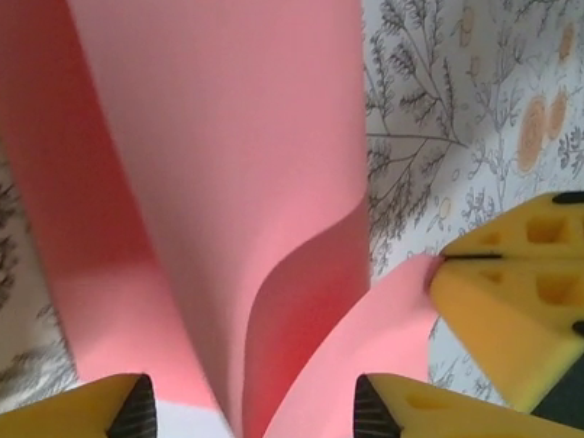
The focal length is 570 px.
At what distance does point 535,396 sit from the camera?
14.3 centimetres

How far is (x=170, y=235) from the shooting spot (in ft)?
0.37

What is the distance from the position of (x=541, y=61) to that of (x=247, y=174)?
20.8 centimetres

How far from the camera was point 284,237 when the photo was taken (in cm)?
14.4

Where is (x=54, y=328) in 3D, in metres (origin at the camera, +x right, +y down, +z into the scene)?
(-0.042, 0.020, 0.098)

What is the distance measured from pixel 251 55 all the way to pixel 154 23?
27 millimetres

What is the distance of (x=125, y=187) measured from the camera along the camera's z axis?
0.336 ft

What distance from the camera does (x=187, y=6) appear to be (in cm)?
10.3

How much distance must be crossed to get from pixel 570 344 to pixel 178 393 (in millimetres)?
87

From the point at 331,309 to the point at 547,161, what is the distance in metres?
0.21

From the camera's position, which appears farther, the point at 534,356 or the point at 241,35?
the point at 534,356

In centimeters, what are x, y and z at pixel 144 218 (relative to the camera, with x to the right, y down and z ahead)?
(-2.9, 0.0, 10.8)

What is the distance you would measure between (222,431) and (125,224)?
0.07 metres

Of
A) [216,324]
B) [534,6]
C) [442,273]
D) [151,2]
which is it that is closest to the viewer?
[151,2]

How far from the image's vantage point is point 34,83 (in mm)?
84

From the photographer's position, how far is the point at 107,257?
0.338ft

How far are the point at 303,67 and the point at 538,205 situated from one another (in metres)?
0.08

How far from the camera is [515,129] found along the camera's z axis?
0.27 m

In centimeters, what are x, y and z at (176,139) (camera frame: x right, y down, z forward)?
(-2.3, -1.6, 10.9)

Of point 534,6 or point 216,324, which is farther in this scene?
point 534,6

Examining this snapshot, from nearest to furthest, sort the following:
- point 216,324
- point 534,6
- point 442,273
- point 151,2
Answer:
point 151,2, point 216,324, point 442,273, point 534,6

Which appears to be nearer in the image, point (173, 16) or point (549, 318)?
point (173, 16)

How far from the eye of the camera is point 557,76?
30.1 cm
